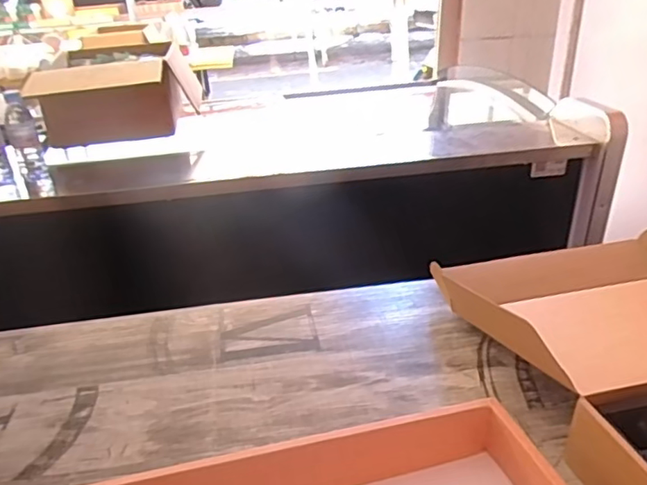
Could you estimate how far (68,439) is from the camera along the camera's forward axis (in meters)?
0.612

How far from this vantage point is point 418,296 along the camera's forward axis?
0.860 metres

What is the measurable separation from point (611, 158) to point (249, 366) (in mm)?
943

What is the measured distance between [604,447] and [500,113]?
174.5 cm

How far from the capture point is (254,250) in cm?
127.8

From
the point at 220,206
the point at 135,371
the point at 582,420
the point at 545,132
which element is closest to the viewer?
the point at 582,420

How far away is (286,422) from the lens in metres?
0.628

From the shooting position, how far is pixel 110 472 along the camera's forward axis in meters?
0.574

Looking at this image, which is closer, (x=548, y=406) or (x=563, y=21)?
(x=548, y=406)

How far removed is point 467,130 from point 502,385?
2.597 feet

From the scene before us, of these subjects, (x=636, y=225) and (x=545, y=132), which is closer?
(x=545, y=132)

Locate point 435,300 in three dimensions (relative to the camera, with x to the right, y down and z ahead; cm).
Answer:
(17.1, 8.9, 85.5)

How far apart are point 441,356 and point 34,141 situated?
3.095 ft

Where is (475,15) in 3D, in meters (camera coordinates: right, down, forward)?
(0.608, -0.910, 2.253)

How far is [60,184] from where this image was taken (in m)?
1.230

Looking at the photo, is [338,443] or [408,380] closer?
[338,443]

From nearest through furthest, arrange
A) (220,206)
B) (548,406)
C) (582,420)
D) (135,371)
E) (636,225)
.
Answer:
(582,420) < (548,406) < (135,371) < (220,206) < (636,225)

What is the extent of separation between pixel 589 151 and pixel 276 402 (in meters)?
0.955

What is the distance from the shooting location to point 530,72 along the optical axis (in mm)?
2272

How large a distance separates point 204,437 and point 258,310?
9.93 inches

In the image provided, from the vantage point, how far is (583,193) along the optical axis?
1283 mm

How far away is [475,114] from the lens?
2116 millimetres

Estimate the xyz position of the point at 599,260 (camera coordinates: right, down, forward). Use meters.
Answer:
(0.413, 0.027, 0.852)
